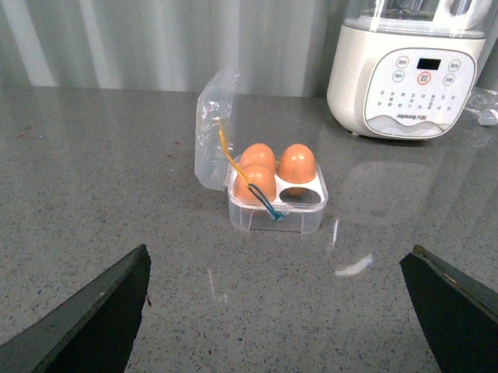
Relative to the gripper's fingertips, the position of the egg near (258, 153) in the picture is higher.
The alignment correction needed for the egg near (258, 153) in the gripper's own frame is 2 mm to the right and 61 mm down.
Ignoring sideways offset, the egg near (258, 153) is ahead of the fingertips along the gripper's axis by 228 mm.
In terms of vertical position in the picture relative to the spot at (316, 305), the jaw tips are further up.
